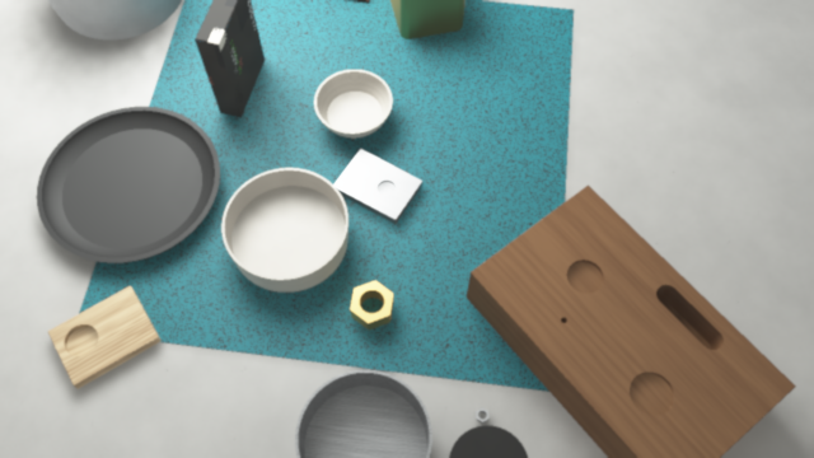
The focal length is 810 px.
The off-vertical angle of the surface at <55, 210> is 58°.
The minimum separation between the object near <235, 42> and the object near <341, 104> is 6.6 centimeters.
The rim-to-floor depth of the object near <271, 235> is 2.5 centimeters.
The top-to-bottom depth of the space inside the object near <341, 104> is 1.9 centimeters.
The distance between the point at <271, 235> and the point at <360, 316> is 11.0 centimeters.
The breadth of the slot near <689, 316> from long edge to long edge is 1.7 centimeters.
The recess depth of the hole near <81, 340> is 0.5 centimeters.
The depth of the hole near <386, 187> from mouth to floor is 0.3 centimeters.
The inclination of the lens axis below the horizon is 63°.
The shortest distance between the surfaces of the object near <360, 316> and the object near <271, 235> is 2.7 centimeters.
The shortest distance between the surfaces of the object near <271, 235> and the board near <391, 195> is 0.8 centimeters.
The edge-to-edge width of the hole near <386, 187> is 1.6 centimeters.
